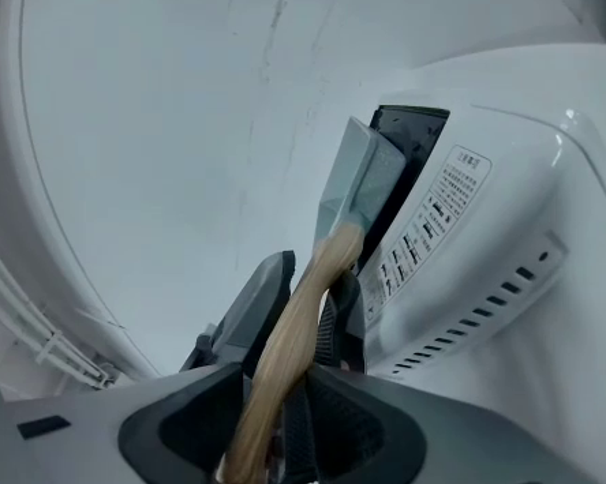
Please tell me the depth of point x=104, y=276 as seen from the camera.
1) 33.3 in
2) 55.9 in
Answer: 1)
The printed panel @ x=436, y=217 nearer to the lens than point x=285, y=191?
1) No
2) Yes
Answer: 2)
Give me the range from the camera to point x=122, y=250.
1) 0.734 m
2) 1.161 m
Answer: 1)
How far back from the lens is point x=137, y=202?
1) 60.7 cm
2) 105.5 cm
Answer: 1)
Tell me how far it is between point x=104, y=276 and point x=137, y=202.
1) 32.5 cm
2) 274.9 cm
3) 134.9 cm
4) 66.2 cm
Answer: 4)
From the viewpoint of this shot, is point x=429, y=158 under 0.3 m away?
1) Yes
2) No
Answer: 1)
